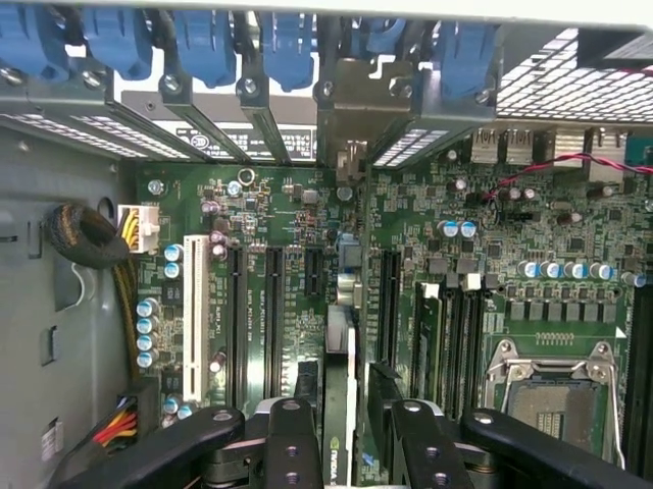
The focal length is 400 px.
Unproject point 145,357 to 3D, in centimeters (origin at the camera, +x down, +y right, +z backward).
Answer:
(5.7, -9.5, -21.0)

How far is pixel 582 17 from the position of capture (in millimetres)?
65

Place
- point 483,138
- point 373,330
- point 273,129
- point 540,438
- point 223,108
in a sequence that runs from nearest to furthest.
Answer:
point 540,438 → point 223,108 → point 273,129 → point 483,138 → point 373,330

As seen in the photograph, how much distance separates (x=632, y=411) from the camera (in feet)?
0.740

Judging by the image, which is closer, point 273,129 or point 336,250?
point 273,129

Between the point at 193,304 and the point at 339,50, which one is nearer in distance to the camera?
the point at 339,50

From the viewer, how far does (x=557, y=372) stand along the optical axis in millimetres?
223

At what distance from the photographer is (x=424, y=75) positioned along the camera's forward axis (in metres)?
0.102

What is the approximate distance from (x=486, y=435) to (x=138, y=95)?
124mm

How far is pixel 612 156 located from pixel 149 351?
251 millimetres

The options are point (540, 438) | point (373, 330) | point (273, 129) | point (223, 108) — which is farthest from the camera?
point (373, 330)

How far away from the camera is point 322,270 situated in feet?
0.709

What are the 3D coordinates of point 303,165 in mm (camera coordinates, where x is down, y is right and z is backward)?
(-44, -12, -213)

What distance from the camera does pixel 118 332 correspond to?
0.689ft

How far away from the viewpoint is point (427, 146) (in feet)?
0.484

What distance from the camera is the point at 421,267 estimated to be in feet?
0.717

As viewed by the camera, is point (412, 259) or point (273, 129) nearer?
point (273, 129)

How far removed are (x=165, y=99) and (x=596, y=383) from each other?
0.254 meters

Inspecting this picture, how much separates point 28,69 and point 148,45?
29 mm

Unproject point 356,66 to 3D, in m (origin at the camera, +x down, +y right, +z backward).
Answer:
(-0.046, 0.008, -0.101)

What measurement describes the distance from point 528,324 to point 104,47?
227 mm

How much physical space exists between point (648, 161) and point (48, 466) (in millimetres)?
320

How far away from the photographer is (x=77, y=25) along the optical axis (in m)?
0.096
